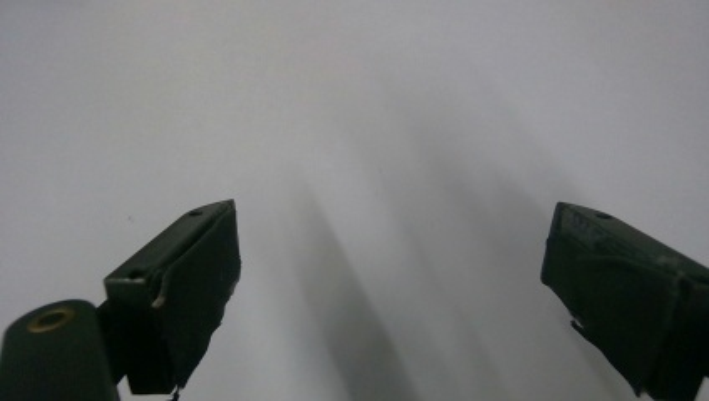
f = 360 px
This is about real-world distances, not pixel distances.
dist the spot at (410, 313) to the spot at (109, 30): 221 mm.
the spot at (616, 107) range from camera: 166 mm.
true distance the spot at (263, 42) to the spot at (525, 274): 169 mm.
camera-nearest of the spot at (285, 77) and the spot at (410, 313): The spot at (410, 313).
